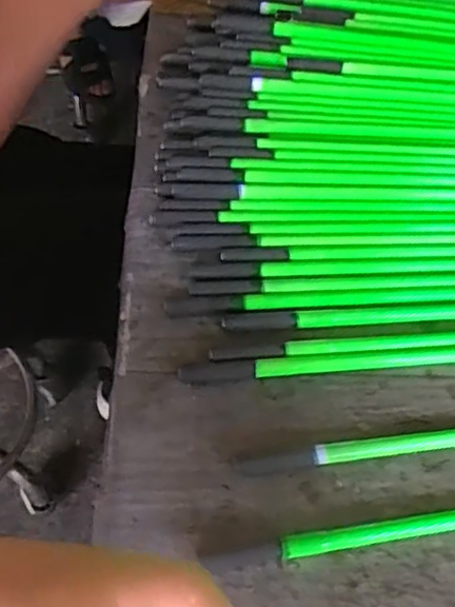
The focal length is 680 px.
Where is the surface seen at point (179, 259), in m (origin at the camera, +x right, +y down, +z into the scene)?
(-0.027, -0.024, 0.376)

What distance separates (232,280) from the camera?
362mm

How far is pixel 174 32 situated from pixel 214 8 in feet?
0.112

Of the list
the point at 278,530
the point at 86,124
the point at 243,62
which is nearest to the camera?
the point at 278,530

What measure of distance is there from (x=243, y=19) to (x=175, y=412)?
0.961 ft

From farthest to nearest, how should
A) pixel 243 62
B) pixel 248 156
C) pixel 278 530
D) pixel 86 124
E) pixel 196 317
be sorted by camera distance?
1. pixel 86 124
2. pixel 243 62
3. pixel 248 156
4. pixel 196 317
5. pixel 278 530

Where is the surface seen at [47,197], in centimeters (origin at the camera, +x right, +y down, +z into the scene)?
(-16.8, -9.9, 63.4)

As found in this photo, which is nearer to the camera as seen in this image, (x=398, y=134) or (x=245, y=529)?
(x=245, y=529)

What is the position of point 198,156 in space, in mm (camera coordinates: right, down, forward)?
(-17, -89, 407)

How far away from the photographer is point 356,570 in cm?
29.1

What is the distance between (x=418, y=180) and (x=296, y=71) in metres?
0.112

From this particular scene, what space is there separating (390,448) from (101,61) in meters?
1.343

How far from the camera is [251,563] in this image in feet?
0.941

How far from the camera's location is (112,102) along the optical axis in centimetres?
156.3

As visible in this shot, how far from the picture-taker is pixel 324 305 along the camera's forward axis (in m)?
0.359

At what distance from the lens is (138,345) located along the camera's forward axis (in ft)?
1.127

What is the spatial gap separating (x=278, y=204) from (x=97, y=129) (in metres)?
1.345

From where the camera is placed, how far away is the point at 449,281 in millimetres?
372

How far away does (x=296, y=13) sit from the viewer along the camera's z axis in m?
0.487

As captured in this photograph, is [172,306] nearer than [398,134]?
Yes

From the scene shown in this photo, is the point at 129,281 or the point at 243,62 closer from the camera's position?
the point at 129,281

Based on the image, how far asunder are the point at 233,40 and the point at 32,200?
10.58 inches

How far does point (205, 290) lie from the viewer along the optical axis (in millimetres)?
359
